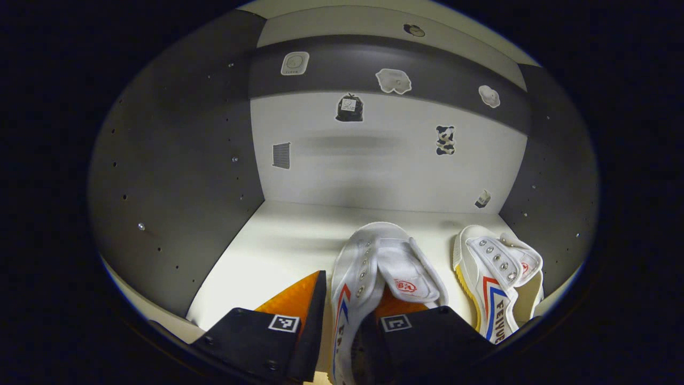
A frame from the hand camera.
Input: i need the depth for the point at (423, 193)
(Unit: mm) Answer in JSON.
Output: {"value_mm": 287}
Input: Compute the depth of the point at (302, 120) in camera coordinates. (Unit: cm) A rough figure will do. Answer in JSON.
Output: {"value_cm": 23}
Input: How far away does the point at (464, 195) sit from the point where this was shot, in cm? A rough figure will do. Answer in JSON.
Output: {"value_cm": 28}
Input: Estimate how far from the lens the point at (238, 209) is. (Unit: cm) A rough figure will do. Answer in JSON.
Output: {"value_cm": 24}
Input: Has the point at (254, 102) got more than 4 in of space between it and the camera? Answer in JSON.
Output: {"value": true}
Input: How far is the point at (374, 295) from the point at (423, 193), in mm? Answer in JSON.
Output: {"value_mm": 247}
